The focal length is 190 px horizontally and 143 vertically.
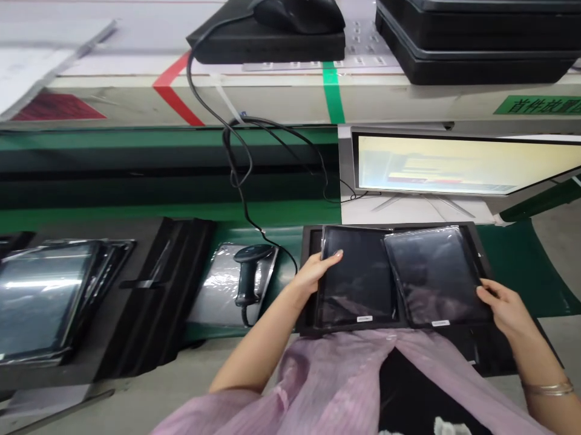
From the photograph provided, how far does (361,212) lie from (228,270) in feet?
1.371

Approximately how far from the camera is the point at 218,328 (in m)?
0.545

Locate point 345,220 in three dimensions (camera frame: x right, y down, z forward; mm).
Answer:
(165, 12, 569)

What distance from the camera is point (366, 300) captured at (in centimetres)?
49.8

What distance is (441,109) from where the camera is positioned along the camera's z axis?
173 millimetres

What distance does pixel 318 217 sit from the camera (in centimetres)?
59.4

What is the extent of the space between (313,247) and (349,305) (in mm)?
227

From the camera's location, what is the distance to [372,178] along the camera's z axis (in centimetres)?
44.1

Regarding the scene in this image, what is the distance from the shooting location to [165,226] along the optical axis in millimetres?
600

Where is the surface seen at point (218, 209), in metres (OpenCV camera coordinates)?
(-0.192, -0.033, 0.669)

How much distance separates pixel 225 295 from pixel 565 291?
92.2 cm

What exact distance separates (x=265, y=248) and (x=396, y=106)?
1.568 ft

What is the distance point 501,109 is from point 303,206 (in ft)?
1.618

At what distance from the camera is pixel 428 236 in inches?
13.07

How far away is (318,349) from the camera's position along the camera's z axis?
299 millimetres

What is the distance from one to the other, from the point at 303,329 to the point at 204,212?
48.7 centimetres

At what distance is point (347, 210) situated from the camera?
0.580 meters

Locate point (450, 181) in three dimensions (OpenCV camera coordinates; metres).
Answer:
(0.366, -0.115, 0.358)
